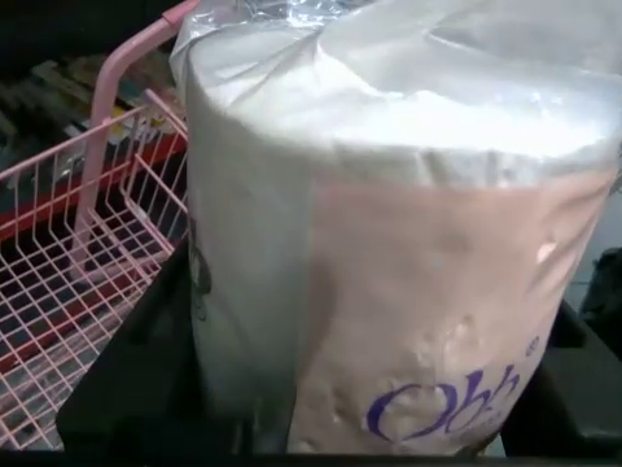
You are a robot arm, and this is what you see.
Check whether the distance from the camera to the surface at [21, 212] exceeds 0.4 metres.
Yes

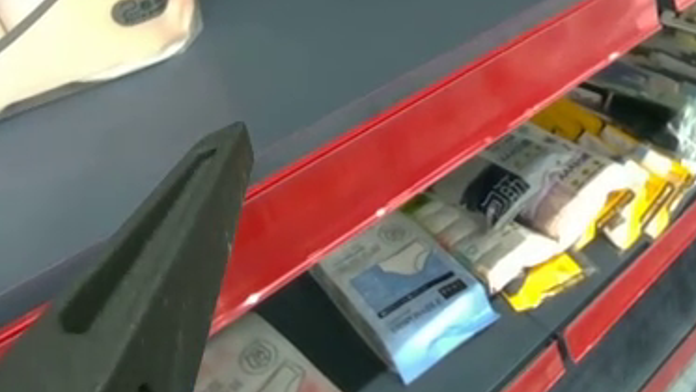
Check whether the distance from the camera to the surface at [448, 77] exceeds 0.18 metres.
Yes

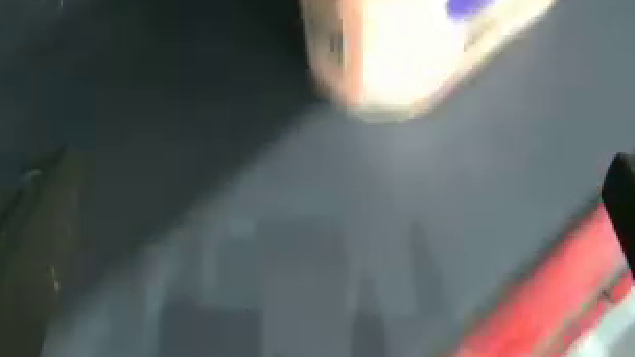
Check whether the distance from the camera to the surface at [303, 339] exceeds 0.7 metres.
No

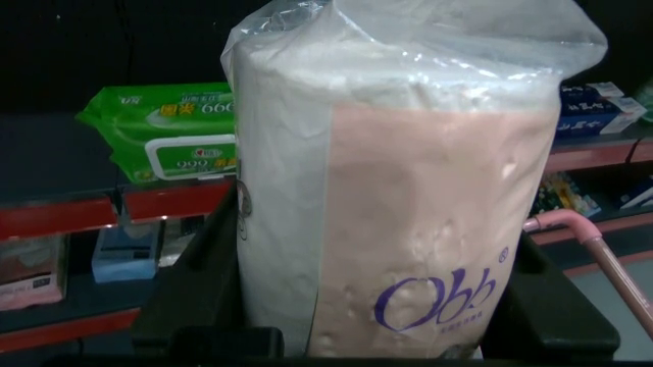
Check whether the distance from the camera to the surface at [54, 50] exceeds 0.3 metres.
Yes

